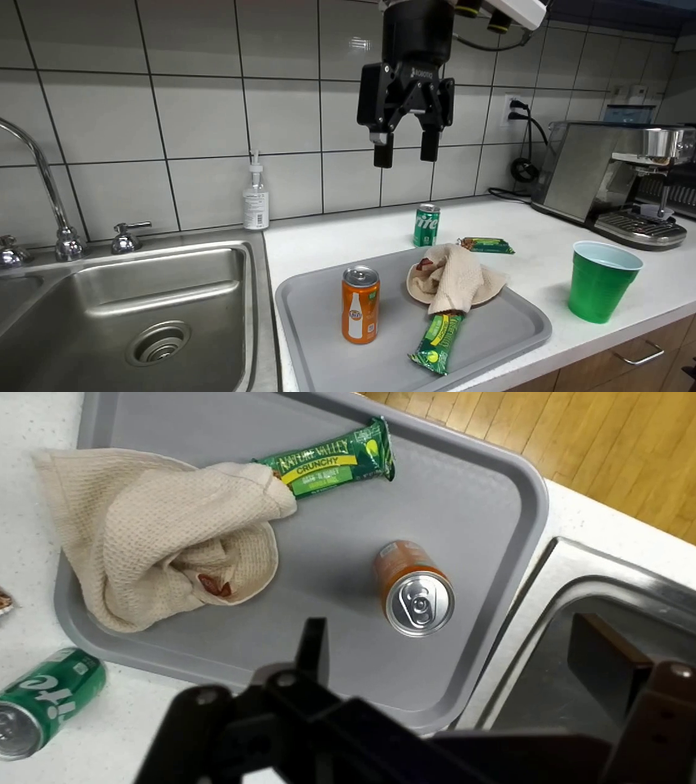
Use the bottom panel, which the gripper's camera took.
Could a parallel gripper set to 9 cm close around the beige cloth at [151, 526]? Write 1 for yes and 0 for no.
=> 0
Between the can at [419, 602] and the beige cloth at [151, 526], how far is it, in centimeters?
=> The 3D distance between the beige cloth at [151, 526] and the can at [419, 602] comes to 20.9 cm.
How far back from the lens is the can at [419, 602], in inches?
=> From the lens, the can at [419, 602] is about 13.5 in away.
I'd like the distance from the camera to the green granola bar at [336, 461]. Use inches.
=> The camera sees the green granola bar at [336, 461] at a depth of 15.1 in.
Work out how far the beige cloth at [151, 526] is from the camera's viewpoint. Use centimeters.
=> The depth of the beige cloth at [151, 526] is 33.6 cm.
